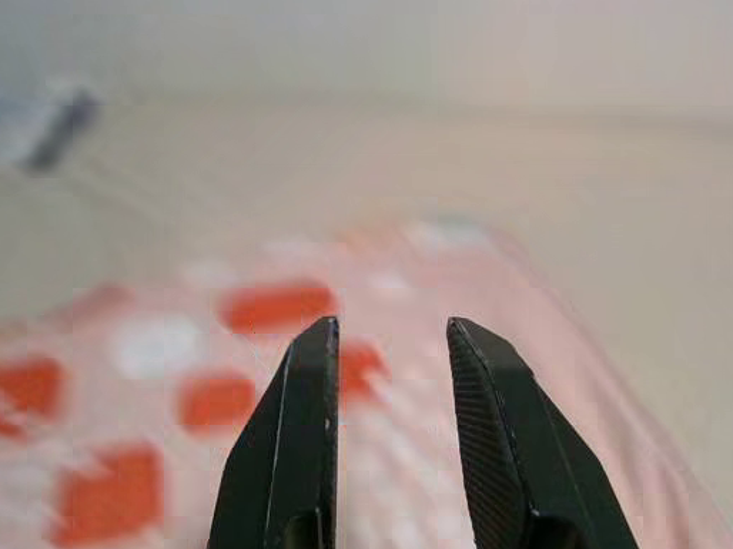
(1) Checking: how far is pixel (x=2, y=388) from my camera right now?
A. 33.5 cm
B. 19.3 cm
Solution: A
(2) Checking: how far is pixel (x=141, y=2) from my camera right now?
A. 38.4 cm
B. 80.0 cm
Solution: B
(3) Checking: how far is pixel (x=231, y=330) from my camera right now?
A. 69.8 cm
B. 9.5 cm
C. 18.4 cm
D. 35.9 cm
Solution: D
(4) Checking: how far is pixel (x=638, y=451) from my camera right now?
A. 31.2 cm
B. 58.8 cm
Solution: A
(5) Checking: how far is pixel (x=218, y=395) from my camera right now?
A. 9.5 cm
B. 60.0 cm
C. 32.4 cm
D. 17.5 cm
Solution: C
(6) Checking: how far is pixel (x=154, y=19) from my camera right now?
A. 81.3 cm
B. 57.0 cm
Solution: A
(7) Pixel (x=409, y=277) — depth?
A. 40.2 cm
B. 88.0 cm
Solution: A
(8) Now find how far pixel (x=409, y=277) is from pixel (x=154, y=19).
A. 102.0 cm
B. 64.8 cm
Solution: B
